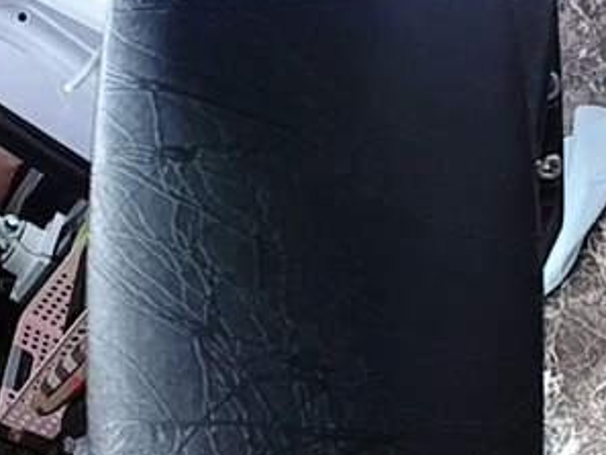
<question>Quick one: the spot at pixel (52, 135) nearer the lens than the spot at pixel (441, 378)? True or false?</question>
<answer>false</answer>
<question>how much behind the spot at pixel (378, 68) is the spot at pixel (588, 413)
No need to be exact. Write numbers in words.</question>
<answer>two hundred twenty millimetres</answer>
<question>What is the Euclidean distance between the spot at pixel (588, 413) and the spot at pixel (441, 378)? No need to be exact. Write numbers in words.</question>
<answer>two hundred sixty-four millimetres</answer>
<question>How far apart, point to point, are the spot at pixel (276, 449) and the spot at pixel (378, 68)? No need to be exact. Write numbers in words.</question>
<answer>forty-eight millimetres</answer>
<question>So how far away from us is the spot at pixel (276, 449) in this picture? No need to be exact. Write numbers in words.</question>
<answer>seventy-nine millimetres</answer>
<question>Find the distance between the spot at pixel (468, 394) and the camera. No need to be exact. Write numbers in words.</question>
<answer>eighty-two millimetres</answer>
<question>Has the spot at pixel (196, 419) got more than 40 millimetres of space between it and the camera? True or false?</question>
<answer>true</answer>
